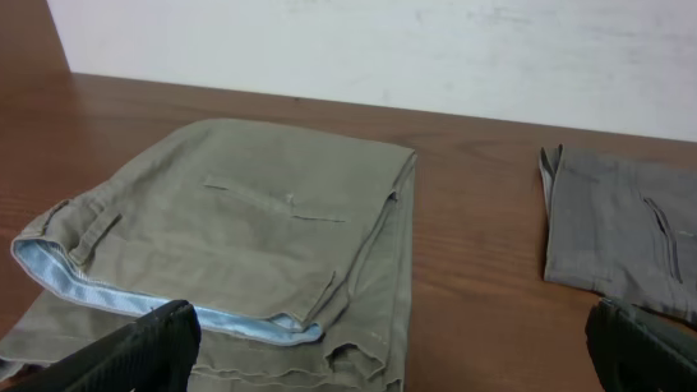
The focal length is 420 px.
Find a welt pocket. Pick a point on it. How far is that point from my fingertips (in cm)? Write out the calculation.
Where the fingertips would meet: at (391, 321), depth ~ 9.5 cm
Welt pocket: at (273, 203), depth ~ 34.8 cm
Ahead = object depth - fingertip depth = 34.8 - 9.5 = 25.3 cm
Right of the fingertips ~ -10.1 cm
Down from the fingertips ~ -0.9 cm
Straight-line distance = sqrt(ahead**2 + right**2 + down**2) = sqrt(25.3**2 + (-10.1)**2 + (-0.9)**2) = 27.3 cm
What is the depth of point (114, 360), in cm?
6.7
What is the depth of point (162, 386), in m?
0.083
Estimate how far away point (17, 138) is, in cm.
45.3
